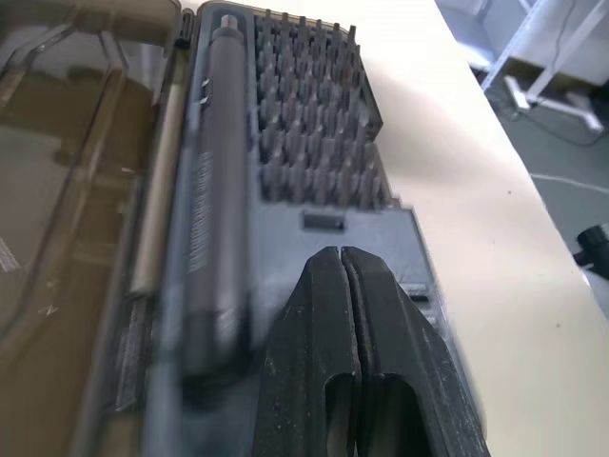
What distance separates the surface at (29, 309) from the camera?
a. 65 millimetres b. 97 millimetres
b. 97 millimetres
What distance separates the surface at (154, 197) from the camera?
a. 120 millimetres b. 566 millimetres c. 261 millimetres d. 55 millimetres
a. 120 millimetres
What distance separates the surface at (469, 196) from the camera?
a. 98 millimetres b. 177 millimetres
b. 177 millimetres
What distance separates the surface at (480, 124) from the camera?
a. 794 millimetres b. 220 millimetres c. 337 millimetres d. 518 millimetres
b. 220 millimetres
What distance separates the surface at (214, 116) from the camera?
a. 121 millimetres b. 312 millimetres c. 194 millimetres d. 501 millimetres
a. 121 millimetres
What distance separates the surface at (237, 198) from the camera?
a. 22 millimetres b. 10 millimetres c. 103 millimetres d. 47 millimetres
c. 103 millimetres
